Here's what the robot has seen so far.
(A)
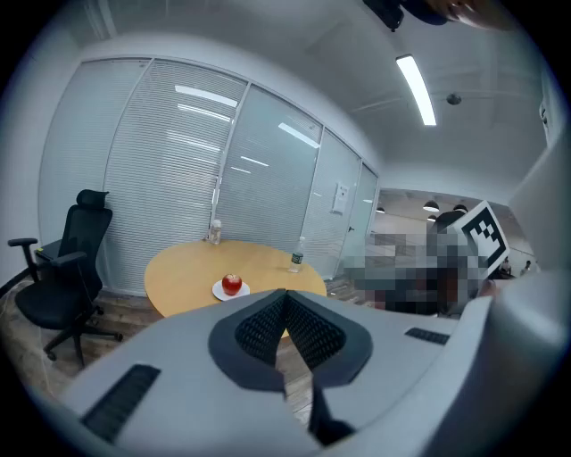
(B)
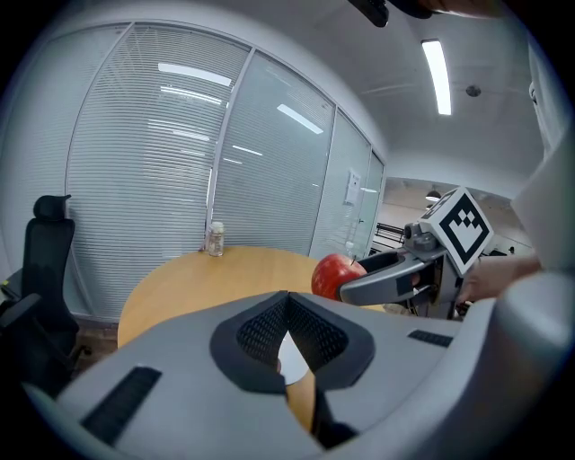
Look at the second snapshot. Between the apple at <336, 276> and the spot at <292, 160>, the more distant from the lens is the spot at <292, 160>.
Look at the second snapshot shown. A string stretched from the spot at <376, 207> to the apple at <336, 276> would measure 3.3 m.
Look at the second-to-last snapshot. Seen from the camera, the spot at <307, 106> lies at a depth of 1.4 m.
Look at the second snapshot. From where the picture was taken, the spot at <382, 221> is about 4.1 m away.
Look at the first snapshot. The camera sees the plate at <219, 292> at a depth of 0.5 m.
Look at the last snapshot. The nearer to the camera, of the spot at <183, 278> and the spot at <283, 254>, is the spot at <183, 278>.
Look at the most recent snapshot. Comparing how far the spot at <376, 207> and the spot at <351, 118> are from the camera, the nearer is the spot at <351, 118>.
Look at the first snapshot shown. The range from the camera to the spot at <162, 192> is 0.9 m.
